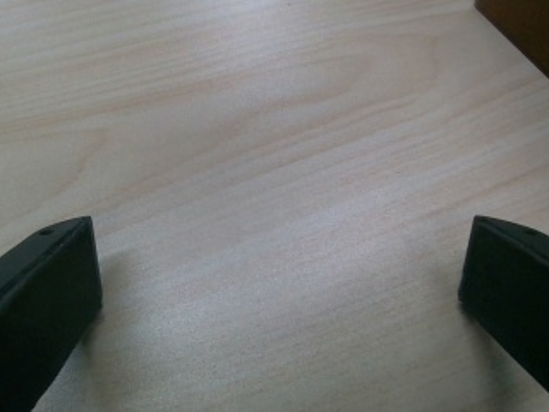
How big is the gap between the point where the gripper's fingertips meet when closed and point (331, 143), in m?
0.04

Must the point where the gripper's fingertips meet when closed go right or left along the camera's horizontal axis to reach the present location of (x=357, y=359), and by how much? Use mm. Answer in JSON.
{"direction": "right", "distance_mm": 21}

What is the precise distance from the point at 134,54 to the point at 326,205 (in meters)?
0.09

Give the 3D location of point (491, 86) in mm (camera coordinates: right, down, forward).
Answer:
(79, -44, 142)

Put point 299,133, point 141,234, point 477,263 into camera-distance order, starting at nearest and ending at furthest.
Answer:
1. point 477,263
2. point 141,234
3. point 299,133

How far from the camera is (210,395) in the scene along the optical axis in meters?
0.09

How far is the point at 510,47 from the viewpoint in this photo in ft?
0.50

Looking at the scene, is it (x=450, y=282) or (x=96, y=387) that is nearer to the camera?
(x=96, y=387)

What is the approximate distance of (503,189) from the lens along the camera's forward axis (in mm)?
123

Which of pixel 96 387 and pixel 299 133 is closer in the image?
pixel 96 387

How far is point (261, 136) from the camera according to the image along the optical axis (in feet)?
0.41

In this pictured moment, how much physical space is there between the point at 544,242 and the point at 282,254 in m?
0.06

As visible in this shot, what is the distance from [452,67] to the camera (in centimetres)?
14.5

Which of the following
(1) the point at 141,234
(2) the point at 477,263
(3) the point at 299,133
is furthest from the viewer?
(3) the point at 299,133

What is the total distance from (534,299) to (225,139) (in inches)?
3.56

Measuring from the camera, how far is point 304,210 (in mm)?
114

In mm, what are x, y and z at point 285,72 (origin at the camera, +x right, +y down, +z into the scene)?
(4, -49, 138)

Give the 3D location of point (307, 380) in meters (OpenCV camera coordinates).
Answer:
(0.008, 0.043, 0.093)

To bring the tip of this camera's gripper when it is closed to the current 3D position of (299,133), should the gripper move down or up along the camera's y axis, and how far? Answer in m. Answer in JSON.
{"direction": "up", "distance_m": 0.032}

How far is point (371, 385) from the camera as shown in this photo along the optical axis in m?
0.09

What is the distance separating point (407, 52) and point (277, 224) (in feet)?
0.29

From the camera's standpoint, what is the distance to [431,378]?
9.6 cm

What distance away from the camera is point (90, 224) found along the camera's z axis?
79 millimetres

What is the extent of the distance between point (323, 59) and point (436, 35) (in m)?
0.05

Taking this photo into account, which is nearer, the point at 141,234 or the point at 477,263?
the point at 477,263

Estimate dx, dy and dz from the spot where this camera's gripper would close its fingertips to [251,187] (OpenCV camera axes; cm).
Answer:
(-0.7, -1.3, 0.2)

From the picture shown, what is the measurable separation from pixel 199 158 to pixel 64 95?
0.06 m
